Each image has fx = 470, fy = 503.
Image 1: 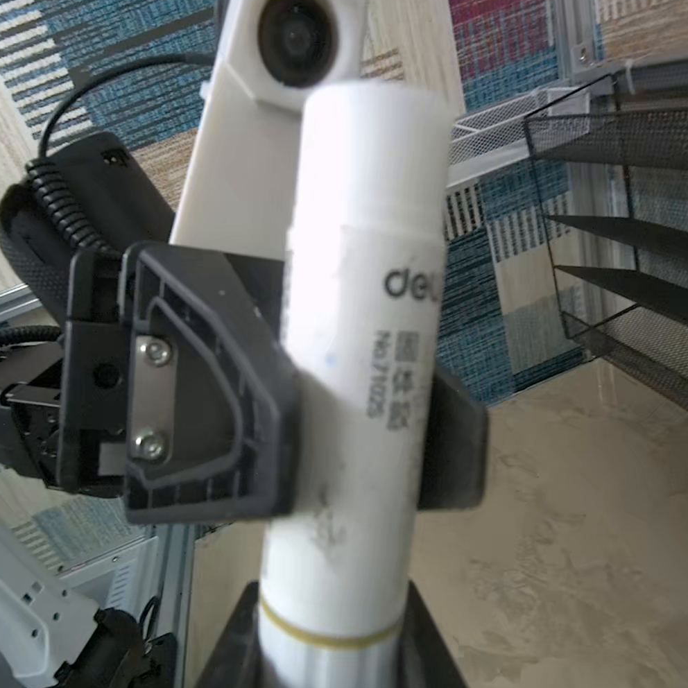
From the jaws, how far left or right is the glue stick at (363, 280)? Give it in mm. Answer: right 6 mm
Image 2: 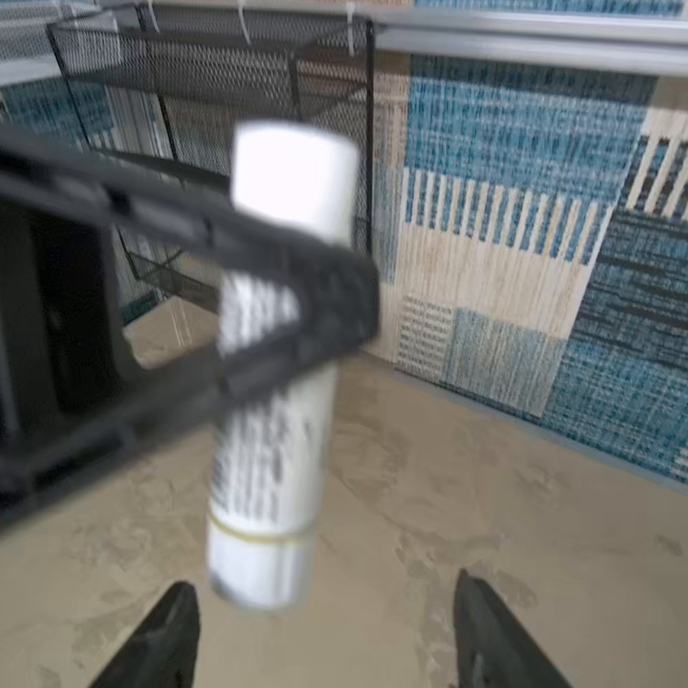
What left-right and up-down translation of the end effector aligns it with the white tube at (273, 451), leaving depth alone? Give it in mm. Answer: left 10 mm / up 29 mm
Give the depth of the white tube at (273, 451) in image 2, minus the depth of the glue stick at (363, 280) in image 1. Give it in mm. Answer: 26 mm
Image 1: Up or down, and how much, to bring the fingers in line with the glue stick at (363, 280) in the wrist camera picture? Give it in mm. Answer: up 66 mm
